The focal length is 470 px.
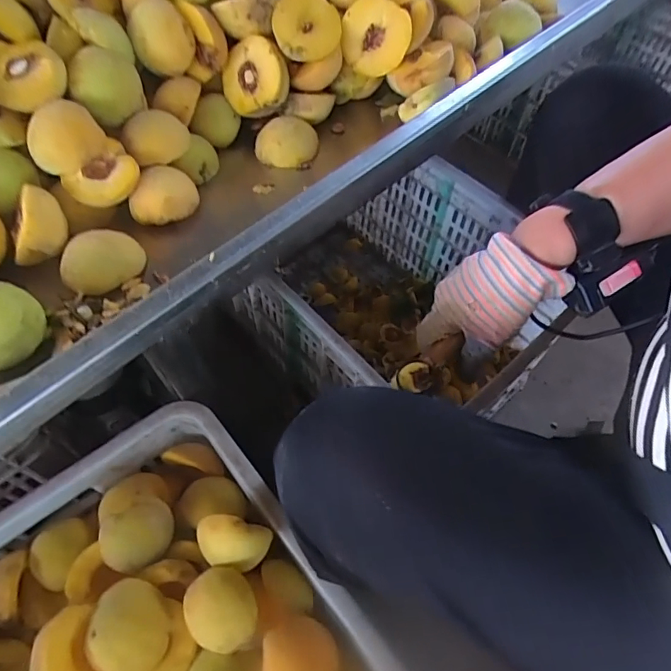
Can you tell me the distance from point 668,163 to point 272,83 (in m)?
0.370

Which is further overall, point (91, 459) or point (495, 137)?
point (495, 137)

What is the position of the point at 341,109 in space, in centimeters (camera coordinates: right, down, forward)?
(0.7, -26.0, 55.0)

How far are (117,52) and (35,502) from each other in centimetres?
42.0

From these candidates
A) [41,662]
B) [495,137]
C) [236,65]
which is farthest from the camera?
[495,137]

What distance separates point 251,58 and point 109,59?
13.6cm

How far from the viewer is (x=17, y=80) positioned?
421 millimetres

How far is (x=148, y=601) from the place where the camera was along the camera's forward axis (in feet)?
1.333

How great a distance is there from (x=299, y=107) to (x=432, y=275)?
0.418 m

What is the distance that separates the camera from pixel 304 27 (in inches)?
18.53

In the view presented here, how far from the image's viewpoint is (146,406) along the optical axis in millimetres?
608

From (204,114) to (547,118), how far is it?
1.197ft

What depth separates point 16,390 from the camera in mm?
302

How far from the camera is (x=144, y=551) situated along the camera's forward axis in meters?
0.427

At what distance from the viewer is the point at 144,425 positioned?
478 mm

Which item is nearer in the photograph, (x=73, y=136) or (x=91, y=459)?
(x=73, y=136)

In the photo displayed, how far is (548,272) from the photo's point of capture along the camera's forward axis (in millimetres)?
372

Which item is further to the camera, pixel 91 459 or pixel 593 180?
pixel 91 459

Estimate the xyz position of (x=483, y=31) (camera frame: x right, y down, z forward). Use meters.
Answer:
(0.178, -0.366, 0.574)

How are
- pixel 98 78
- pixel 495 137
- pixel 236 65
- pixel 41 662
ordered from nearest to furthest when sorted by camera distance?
pixel 41 662 → pixel 98 78 → pixel 236 65 → pixel 495 137

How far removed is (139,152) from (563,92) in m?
0.424

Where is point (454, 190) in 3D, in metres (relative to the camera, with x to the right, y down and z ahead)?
(0.177, -0.215, 0.706)

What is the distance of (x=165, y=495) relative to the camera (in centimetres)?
49.6
